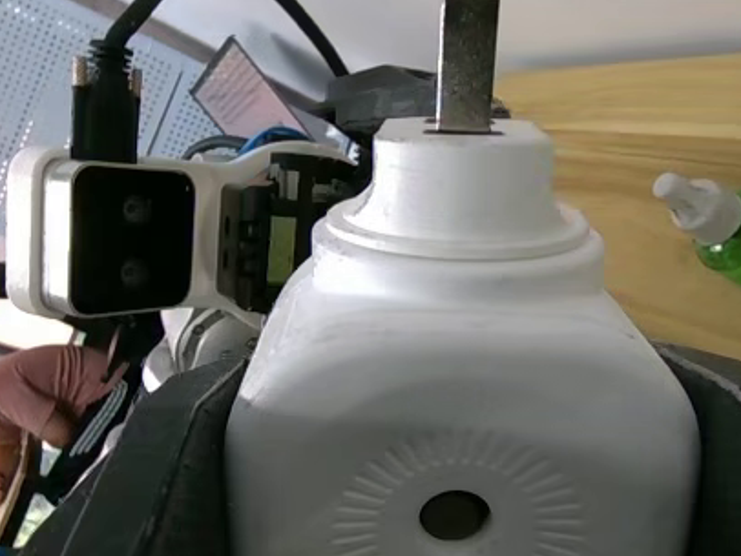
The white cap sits thirty-three centimetres from the camera.
